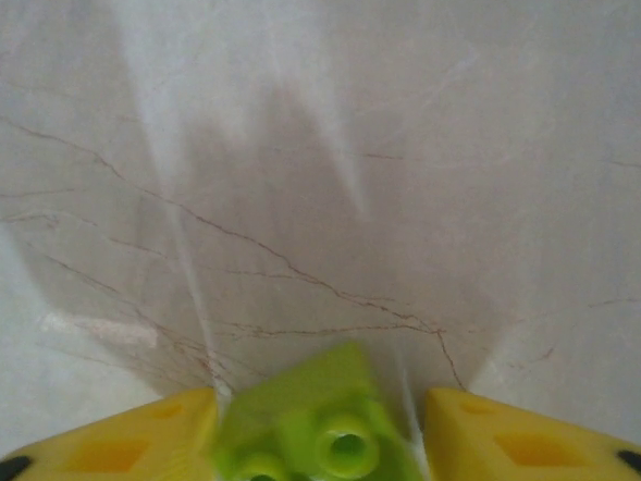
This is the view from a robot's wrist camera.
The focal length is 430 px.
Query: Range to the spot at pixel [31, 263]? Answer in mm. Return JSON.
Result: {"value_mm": 88}
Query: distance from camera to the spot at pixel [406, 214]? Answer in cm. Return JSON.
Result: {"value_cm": 8.5}
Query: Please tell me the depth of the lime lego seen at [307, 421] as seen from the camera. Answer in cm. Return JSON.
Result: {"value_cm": 7.5}
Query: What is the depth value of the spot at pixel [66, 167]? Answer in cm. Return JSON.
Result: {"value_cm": 8.5}
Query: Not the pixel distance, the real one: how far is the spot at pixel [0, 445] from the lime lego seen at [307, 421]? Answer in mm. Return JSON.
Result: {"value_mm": 76}
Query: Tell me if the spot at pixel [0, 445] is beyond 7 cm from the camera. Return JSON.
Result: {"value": true}
